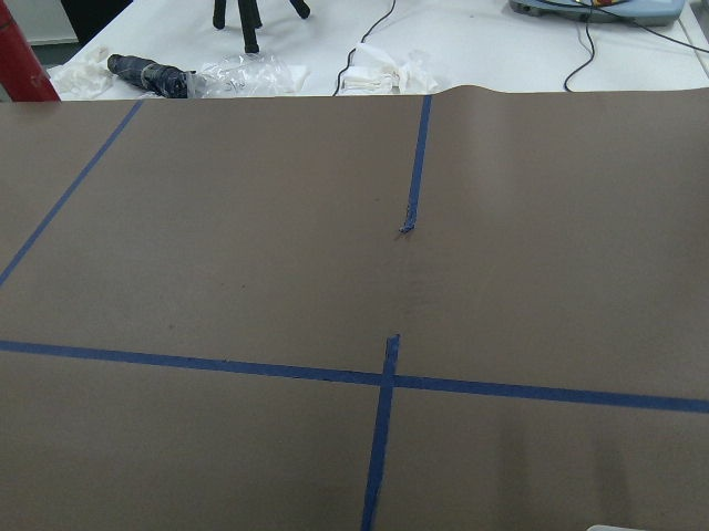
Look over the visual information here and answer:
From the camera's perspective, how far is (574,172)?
522mm

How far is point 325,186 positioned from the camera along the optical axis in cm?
55.3

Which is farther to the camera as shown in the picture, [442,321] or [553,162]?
[553,162]

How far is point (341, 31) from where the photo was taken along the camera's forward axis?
1.011 meters

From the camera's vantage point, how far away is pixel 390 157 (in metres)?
0.572

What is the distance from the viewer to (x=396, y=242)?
0.486 m

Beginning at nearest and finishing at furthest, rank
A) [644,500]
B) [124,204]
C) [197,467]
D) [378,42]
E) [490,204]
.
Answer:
1. [644,500]
2. [197,467]
3. [490,204]
4. [124,204]
5. [378,42]

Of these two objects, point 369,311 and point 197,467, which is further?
point 369,311

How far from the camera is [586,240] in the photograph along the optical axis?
0.460m

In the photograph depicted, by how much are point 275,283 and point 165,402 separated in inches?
5.34

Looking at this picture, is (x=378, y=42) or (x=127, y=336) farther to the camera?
(x=378, y=42)

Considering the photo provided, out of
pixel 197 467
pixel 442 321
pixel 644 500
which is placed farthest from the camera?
pixel 442 321

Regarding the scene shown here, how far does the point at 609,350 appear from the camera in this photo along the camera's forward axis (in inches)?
15.24

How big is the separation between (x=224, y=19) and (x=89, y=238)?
0.712m

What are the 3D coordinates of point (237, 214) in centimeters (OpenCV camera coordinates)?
(-12.3, -5.7, 54.0)

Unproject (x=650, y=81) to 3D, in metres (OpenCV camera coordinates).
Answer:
(0.453, -0.287, 0.786)

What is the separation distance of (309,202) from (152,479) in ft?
0.968

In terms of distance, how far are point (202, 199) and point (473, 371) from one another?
346 millimetres

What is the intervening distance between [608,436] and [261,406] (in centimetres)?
24.6

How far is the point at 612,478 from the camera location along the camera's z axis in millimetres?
328

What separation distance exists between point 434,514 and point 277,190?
36.0cm

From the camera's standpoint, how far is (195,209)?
55.4cm

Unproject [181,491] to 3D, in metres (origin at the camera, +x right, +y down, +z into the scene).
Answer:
(-0.120, 0.155, 0.356)
